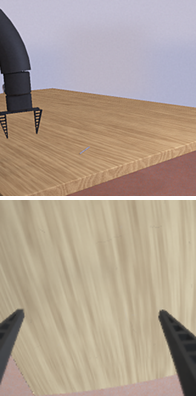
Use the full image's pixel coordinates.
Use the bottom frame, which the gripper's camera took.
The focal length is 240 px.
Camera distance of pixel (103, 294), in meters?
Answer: 0.202
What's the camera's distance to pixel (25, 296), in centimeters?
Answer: 20.1
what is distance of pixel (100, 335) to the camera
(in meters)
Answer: 0.225
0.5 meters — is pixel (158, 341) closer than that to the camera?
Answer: Yes
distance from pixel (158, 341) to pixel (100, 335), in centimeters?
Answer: 6.0
